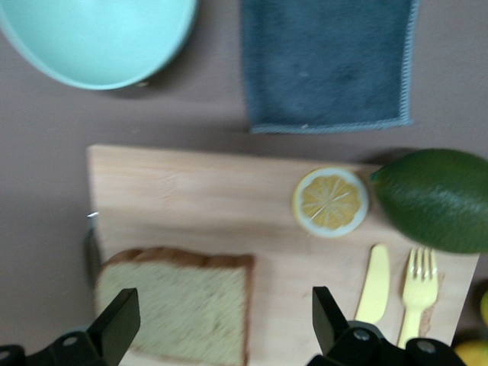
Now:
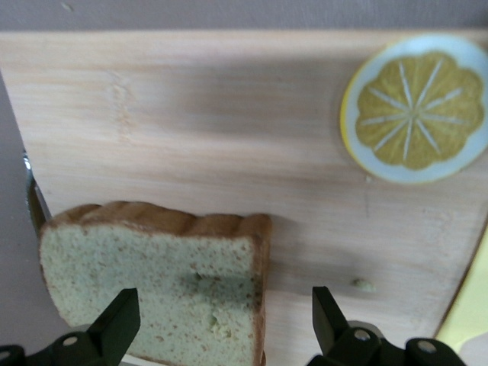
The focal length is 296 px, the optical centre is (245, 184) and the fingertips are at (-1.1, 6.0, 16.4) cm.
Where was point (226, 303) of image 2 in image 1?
[226, 312]
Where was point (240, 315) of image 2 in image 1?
[235, 319]
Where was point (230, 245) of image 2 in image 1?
[232, 272]
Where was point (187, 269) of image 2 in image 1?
[203, 290]
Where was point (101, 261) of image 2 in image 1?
[143, 287]
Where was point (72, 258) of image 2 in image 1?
[122, 285]
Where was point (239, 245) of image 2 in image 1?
[237, 272]
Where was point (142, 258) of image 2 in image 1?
[173, 283]
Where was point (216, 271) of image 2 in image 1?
[222, 290]
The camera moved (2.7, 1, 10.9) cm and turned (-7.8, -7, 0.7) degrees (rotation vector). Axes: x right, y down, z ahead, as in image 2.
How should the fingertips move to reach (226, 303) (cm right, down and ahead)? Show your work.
Same point in image 1: (226, 312)
Lens distortion: small
With the camera's turn undone = (226, 312) rotated by (7.8, 7, -0.7) degrees = (264, 267)
Shift in x = 264 - 226 = 38 px
Pixels from centre = 264 - 245 = 19 px
Depth = (focal length * move right - pixels from centre * move ahead) / shift = (296 * 2.7 - 19 * 10.9) / 38 = (799.2 - 207.1) / 38 = 592.1 / 38 = 15.6 cm
Right of the camera = (x - centre x) * depth / focal length = (226 - 245) * 15.6 / 296 = -1.0 cm
Down from the camera = (y - centre y) * depth / focal length = (303 - 184) * 15.6 / 296 = 6.3 cm
Offset = (right, down, depth) - fingertips = (-1.0, 6.3, 15.6) - (-1.1, 6.0, 16.4) = (0.1, 0.3, -0.8) cm
If I closed now, would that point be between the fingertips? yes
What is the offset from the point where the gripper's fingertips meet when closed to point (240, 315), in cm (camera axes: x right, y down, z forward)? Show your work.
Same point in image 1: (235, 319)
Lens distortion: small
With the camera's turn undone = (235, 319) rotated by (7.8, 7, -0.7) degrees = (272, 273)
Shift in y = 273 - 315 = -42 px
Pixels from centre = 273 - 184 = 89 px
Depth = (focal length * move down - pixels from centre * move ahead) / shift = (296 * 1 - 89 * 10.9) / (-42) = (296 - 970.1) / (-42) = -674.1 / (-42) = 16.1 cm
Right of the camera = (x - centre x) * depth / focal length = (240 - 245) * 16.1 / 296 = -0.3 cm
Down from the camera = (y - centre y) * depth / focal length = (315 - 184) * 16.1 / 296 = 7.1 cm
Offset = (right, down, depth) - fingertips = (-0.3, 7.1, 16.1) - (-1.1, 6.0, 16.4) = (0.8, 1.1, -0.3) cm
If I closed now, would that point be between the fingertips? maybe
